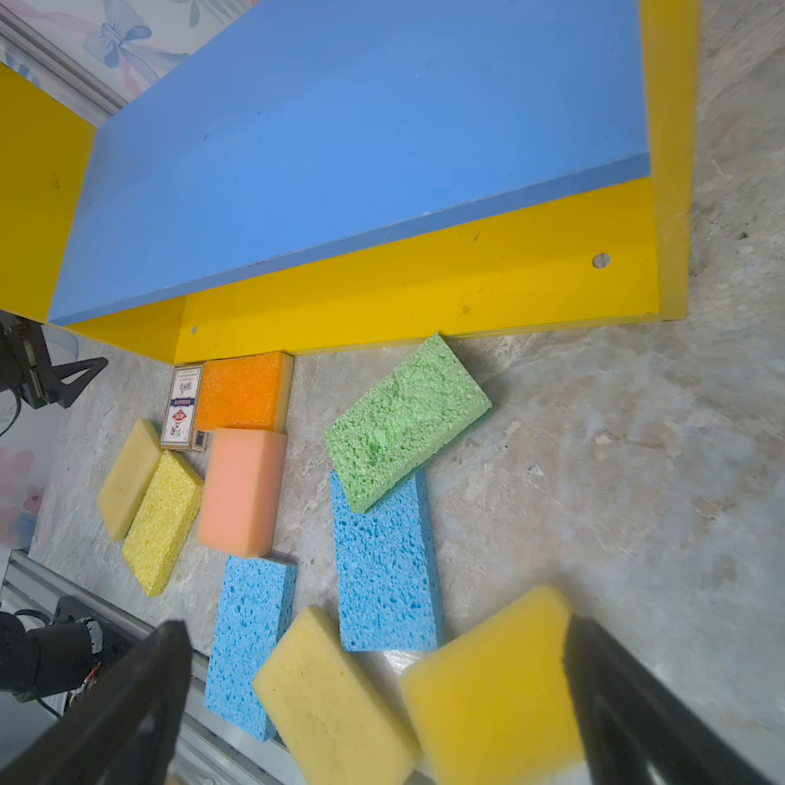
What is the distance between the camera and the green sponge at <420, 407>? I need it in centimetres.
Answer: 30
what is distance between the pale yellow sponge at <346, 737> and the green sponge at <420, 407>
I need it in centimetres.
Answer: 21
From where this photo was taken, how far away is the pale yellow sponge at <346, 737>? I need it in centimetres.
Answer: 29
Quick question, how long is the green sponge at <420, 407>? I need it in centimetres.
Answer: 11
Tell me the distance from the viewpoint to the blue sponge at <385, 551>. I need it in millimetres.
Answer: 308
